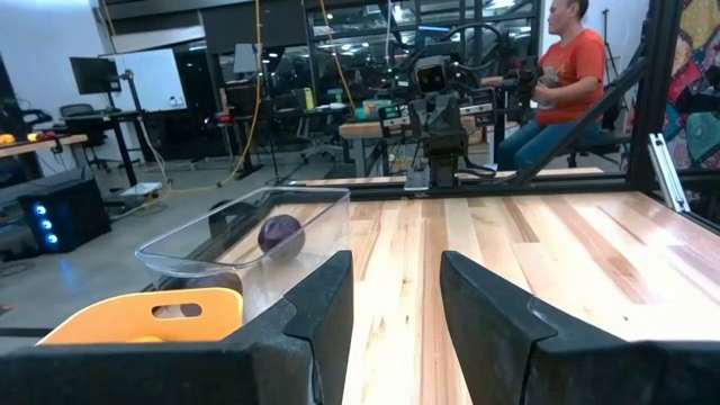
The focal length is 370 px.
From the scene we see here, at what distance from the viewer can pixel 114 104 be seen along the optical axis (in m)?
3.532

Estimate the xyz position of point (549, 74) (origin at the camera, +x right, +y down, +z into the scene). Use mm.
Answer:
(1044, -736, 2028)

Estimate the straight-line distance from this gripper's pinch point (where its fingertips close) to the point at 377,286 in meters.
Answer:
0.349

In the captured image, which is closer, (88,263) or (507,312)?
(507,312)

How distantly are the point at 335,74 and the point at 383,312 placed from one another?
13.156ft

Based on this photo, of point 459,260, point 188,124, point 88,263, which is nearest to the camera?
point 459,260

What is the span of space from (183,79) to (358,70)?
2.114 m

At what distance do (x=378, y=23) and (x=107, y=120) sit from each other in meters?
2.889

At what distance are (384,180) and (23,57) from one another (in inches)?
176.57

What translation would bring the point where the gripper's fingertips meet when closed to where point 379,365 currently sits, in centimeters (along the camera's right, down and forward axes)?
(0.4, 12.3, 21.6)

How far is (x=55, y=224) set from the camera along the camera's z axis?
287.7 cm

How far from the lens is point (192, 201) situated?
153.57 inches

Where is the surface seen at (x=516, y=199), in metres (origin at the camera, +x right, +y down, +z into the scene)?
(0.291, -0.012, 0.689)

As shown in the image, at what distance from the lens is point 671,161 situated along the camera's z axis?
0.614 m

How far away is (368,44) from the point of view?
4009 millimetres

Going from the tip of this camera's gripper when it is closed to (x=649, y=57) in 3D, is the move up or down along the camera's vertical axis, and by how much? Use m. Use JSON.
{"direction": "up", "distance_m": 0.269}

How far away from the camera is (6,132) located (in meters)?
2.653

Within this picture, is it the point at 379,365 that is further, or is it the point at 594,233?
the point at 594,233

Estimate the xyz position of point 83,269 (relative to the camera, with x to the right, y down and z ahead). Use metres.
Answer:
(-2.024, 0.459, 2.610)

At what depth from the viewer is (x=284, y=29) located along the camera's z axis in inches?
157.33

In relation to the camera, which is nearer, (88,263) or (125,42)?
(88,263)

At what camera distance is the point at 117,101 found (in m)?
3.624

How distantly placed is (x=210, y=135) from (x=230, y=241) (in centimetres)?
432.2

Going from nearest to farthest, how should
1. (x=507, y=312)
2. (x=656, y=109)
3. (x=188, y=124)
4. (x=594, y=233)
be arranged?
(x=507, y=312), (x=594, y=233), (x=656, y=109), (x=188, y=124)

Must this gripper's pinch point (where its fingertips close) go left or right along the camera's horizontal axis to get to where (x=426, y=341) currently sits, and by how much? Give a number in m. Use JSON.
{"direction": "right", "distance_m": 0.051}

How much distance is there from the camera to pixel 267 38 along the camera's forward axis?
4023 millimetres

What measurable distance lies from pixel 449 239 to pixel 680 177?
49.3 cm
